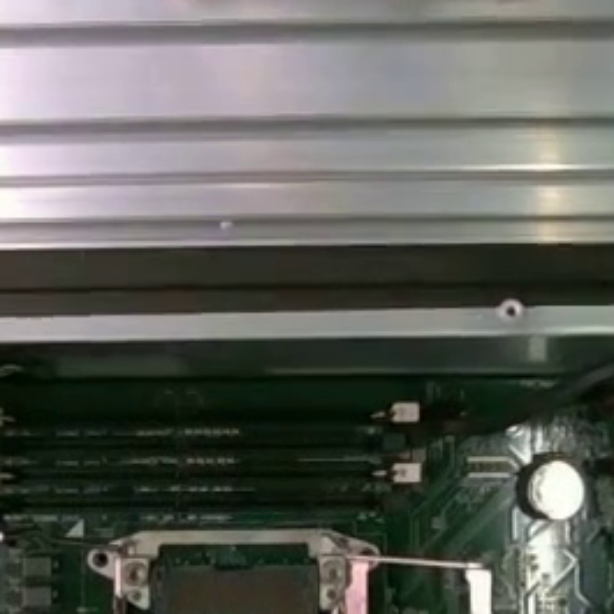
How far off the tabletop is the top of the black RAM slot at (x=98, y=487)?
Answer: 0.02 metres
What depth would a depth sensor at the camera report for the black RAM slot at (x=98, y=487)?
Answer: 0.33 metres
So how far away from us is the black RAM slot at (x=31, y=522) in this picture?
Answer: 0.33 metres
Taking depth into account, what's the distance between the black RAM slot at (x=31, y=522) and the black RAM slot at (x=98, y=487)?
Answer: 0.03 metres
